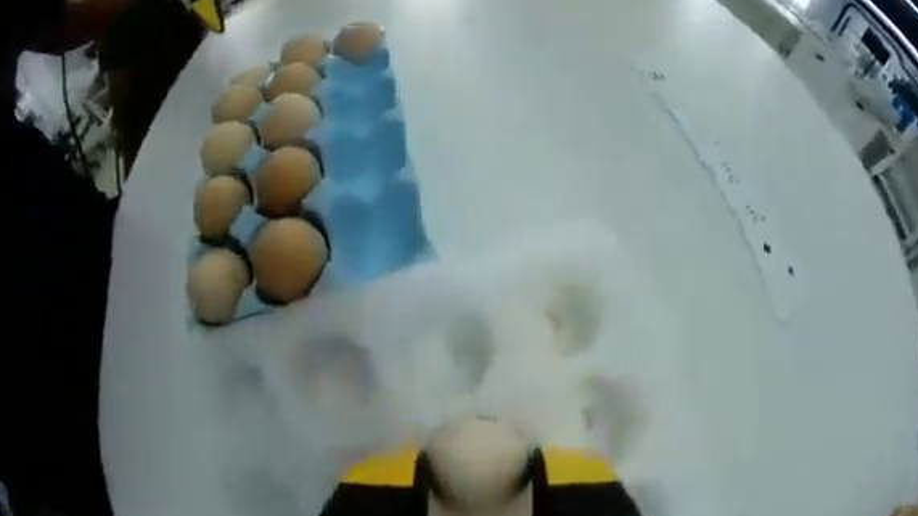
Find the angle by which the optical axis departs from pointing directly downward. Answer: 26°
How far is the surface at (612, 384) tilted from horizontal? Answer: 22°
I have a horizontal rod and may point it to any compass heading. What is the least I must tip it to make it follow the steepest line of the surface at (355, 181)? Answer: 27°
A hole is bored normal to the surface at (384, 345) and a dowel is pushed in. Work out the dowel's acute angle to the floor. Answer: 88°
